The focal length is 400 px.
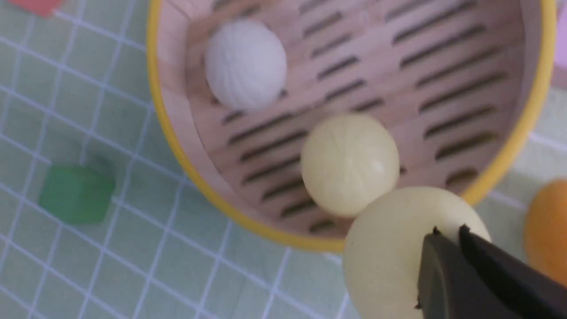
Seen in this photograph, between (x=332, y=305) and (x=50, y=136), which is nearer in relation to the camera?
(x=332, y=305)

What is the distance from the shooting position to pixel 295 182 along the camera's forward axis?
25.9cm

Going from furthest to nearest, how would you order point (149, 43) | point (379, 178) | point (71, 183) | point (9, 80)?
point (9, 80), point (71, 183), point (149, 43), point (379, 178)

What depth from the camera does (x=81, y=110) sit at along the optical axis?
36.3 centimetres

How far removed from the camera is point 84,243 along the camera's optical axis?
1.178 feet

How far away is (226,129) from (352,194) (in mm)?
106

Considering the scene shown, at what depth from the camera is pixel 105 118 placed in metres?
0.353

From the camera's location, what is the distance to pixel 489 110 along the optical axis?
8.68 inches

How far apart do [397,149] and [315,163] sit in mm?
54

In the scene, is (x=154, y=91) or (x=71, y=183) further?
(x=71, y=183)

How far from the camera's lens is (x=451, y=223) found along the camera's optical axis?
12.2 centimetres

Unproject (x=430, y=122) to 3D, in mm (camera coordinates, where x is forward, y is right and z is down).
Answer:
(230, 79, -25)

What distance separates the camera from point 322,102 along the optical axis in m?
0.252

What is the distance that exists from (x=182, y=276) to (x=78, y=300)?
0.114 m

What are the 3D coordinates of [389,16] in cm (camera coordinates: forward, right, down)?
(23.8, 5.8, -8.9)

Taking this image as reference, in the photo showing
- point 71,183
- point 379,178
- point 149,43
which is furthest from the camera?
point 71,183

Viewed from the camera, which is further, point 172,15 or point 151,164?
point 151,164

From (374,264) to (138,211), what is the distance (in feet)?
0.854

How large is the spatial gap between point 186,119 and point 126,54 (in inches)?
4.99

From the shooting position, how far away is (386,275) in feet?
0.411

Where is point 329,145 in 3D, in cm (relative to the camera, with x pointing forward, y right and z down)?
(21.1, 2.0, -1.1)

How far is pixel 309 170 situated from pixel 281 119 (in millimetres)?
55

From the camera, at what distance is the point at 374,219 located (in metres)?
0.137
